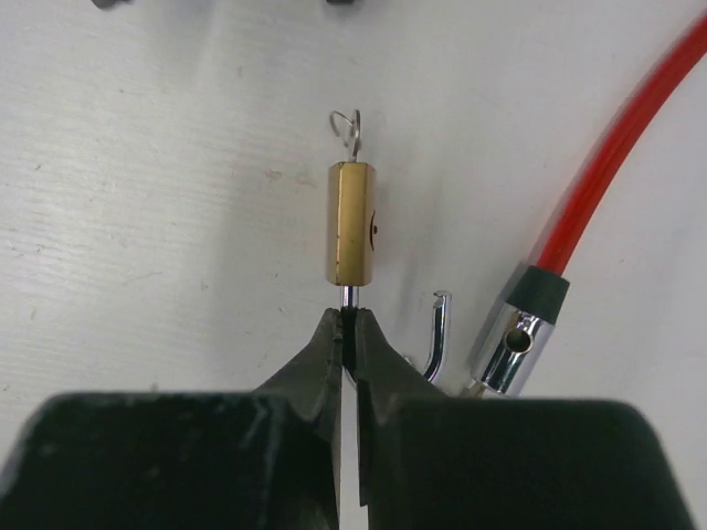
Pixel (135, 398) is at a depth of 0.035 meters.
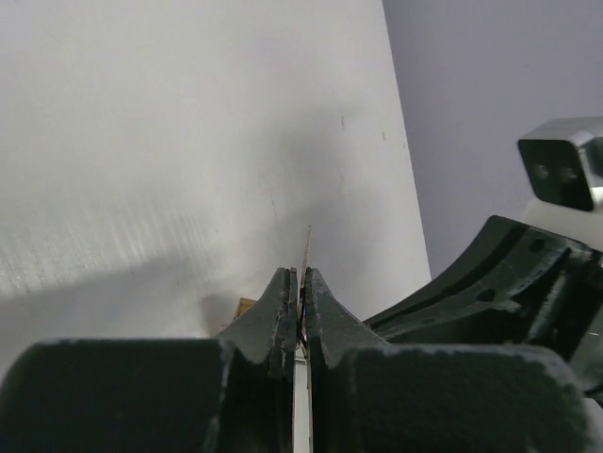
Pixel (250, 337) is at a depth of 0.077 meters.
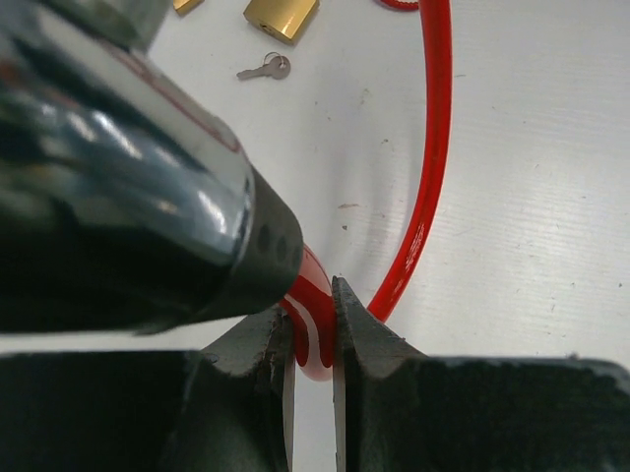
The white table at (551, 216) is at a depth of 0.268 meters.
